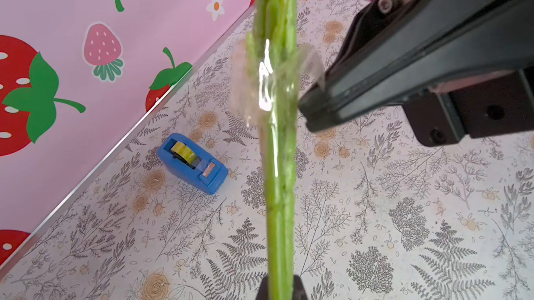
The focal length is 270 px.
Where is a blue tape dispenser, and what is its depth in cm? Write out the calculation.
Position in the image: (187, 160)
Edge pixels: (163, 143), (220, 185)
Apparent size = sqrt((220 - 163)^2 + (185 - 143)^2) = 71 px
True size ≈ 12.5 cm
Depth = focal length * true size / apparent size = 270 * 12.5 / 71 = 47.5 cm
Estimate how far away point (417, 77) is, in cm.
8.1
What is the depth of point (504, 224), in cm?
38.3
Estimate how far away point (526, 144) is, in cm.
43.6
